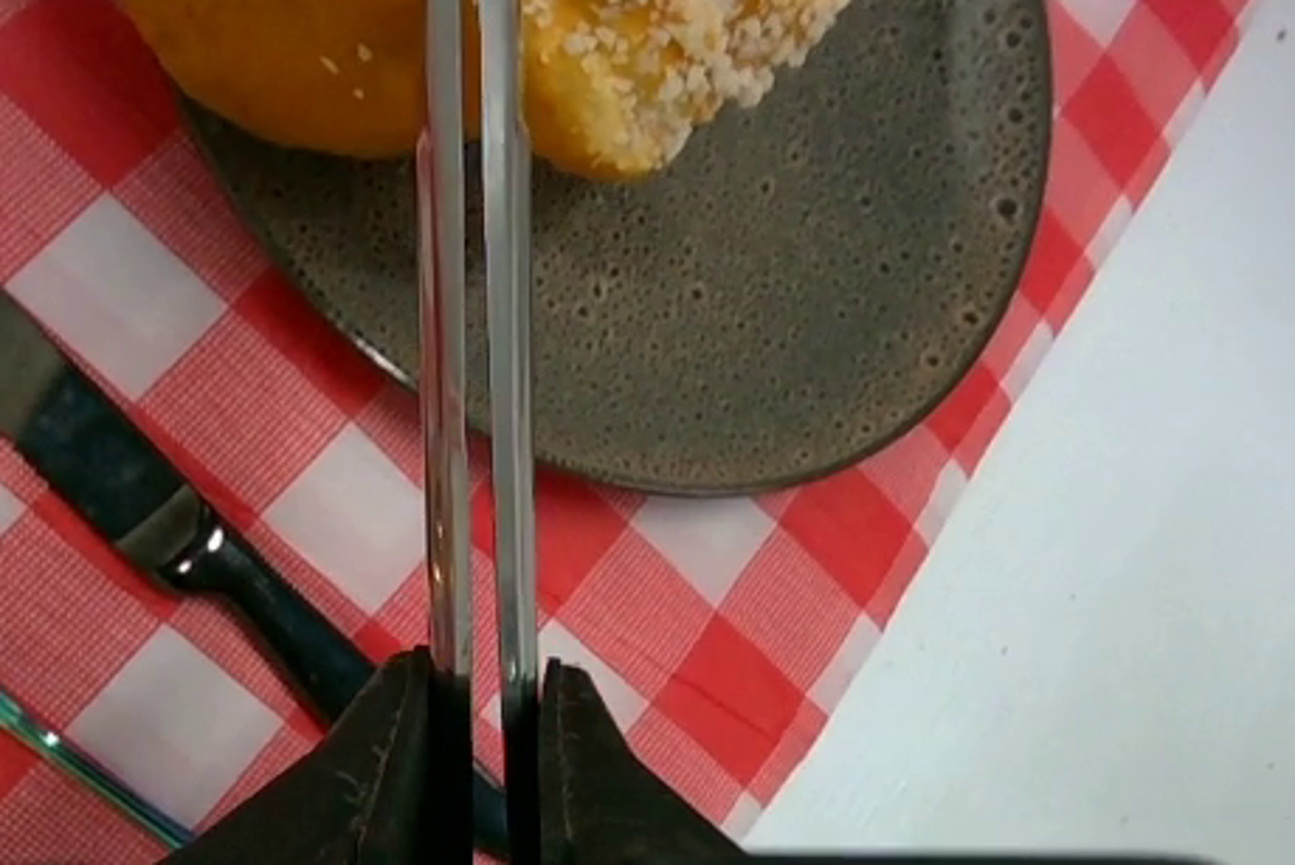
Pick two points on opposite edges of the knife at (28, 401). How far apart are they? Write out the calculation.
Actual size ≈ 1.8 cm
Endpoints: (1, 429), (72, 360)
Size in the image = √((72 − 1)² + (429 − 360)²) = 99 px
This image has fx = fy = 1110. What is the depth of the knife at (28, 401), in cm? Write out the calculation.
Depth = focal length × actual size / size in the image = 1110 × 1.8 / 99 = 20.2 cm
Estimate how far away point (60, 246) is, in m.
0.21
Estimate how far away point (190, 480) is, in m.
0.22
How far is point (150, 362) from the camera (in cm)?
21.9
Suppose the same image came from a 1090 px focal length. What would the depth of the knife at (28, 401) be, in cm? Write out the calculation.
Depth = focal length × actual size / size in the image = 1090 × 1.8 / 99 = 19.8 cm
